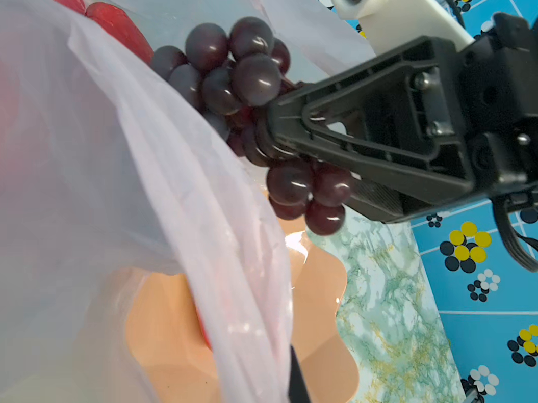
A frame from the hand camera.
Input: If your eyes travel down the frame, which of the bumpy red fruit near x=325, y=218 or the dark maroon fruit near x=257, y=78 is the final one they meet?
Output: the bumpy red fruit
Input: Sweeping a ruler's edge bottom-to-top across the picture, which object does it meet first, the bumpy red fruit near x=325, y=218 or the dark maroon fruit near x=257, y=78?
Output: the bumpy red fruit
